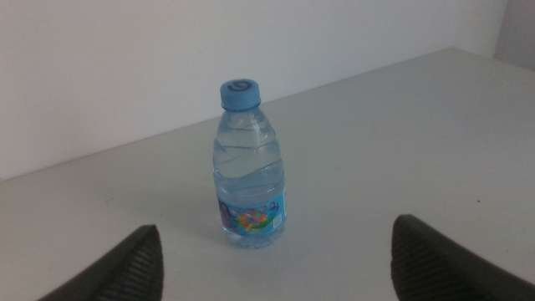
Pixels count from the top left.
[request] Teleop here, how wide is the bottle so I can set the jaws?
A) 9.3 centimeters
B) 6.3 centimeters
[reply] B) 6.3 centimeters
